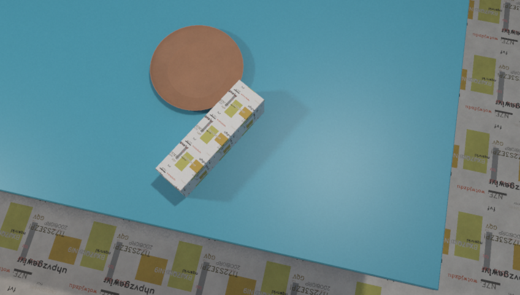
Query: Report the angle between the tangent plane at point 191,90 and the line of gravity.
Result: 90 degrees
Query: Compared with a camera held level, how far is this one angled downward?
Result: 74 degrees
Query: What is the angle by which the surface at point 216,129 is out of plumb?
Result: 90 degrees
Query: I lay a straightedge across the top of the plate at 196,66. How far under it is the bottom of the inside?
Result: 14mm
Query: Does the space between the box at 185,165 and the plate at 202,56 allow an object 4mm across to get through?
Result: yes
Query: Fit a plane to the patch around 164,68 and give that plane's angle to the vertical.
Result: 70 degrees
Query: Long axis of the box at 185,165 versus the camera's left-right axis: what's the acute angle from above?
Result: 49 degrees
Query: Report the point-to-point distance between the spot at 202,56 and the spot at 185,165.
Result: 249mm
